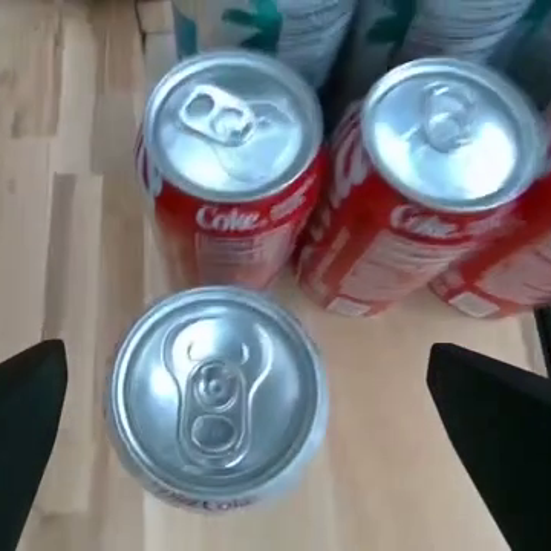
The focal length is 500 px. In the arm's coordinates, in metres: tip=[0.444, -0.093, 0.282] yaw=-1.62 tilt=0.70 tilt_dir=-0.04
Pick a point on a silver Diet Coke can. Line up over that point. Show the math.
Silver Diet Coke can: pixel (218, 397)
Where the gripper would land: (253, 374)
Gap right in the picture: about -0.009 m
Gap up in the picture: about -0.005 m
Picture right, in the arm's axes = (cos(yaw), sin(yaw)) = (cos(-1.62), sin(-1.62)) = (-0.049, -0.999)
Picture up, in the arm's axes = (-sin(yaw), cos(yaw)) = (0.999, -0.049)
Move = gap right * picture right + gap up * picture up = -0.009 * (-0.049, -0.999) + (-0.005) * (0.999, -0.049) = (-0.005, 0.009) m
Goal = tip + move = (0.444, -0.093) + (-0.005, 0.009) = (0.439, -0.084) m
Distance to move = sqrt((-0.005)^2 + 0.009^2) = 0.010 m
Lined up before moving (within 0.02 m)? 0.010 < 0.02, so yes
